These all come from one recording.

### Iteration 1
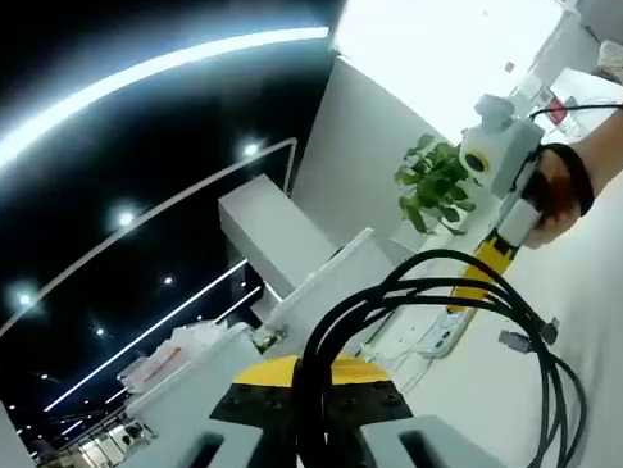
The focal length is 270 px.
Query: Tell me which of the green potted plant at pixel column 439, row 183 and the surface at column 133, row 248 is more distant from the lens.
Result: surface at column 133, row 248
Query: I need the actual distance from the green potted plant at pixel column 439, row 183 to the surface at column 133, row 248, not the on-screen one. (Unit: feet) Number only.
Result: 11.6
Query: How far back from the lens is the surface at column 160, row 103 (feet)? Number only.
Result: 6.3

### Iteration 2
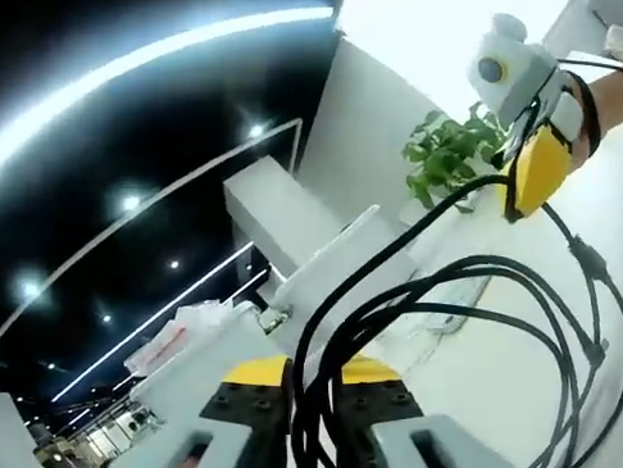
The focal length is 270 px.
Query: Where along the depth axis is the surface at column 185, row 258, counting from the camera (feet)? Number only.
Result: 13.7
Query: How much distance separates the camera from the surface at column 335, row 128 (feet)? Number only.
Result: 11.5
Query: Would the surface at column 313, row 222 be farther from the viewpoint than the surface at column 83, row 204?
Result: yes
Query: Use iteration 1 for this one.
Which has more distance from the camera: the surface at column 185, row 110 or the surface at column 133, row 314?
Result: surface at column 133, row 314
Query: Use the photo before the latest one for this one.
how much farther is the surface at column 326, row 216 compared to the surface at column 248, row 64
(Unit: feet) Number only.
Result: 7.8
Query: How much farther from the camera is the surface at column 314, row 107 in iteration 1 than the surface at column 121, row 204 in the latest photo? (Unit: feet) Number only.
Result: 3.0
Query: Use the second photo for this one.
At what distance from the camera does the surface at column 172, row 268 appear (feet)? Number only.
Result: 13.4
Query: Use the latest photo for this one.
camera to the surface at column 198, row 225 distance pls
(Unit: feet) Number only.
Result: 12.6
